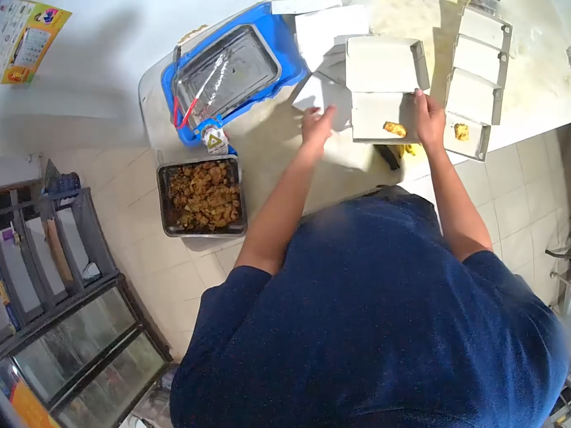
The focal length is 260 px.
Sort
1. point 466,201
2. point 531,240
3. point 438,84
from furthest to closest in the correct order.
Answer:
point 531,240, point 438,84, point 466,201

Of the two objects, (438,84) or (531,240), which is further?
(531,240)

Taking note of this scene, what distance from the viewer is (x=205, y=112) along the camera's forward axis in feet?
2.56

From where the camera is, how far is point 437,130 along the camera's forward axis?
43.8 centimetres

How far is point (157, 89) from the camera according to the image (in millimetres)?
763

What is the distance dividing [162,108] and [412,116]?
79.8 cm

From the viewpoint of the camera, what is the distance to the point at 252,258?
40.9cm

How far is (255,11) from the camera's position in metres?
0.61

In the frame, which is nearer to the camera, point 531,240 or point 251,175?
point 251,175

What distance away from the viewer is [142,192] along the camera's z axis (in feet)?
5.27

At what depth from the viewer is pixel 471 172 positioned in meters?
1.22

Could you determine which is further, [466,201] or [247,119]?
[247,119]

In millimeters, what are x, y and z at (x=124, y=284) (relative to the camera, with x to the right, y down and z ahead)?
(-1490, 632, 1919)

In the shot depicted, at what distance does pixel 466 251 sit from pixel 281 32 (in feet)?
2.43

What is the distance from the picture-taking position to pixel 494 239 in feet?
3.99

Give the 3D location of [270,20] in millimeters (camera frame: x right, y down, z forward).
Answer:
(-74, -580, 614)

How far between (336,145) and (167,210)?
0.61 m

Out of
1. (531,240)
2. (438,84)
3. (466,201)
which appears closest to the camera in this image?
(466,201)

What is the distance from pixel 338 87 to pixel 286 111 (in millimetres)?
169

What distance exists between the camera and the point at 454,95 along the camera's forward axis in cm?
52.7

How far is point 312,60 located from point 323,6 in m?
0.18

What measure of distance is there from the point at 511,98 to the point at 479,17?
0.28 m

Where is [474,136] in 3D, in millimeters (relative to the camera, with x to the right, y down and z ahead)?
(547, -230, 577)
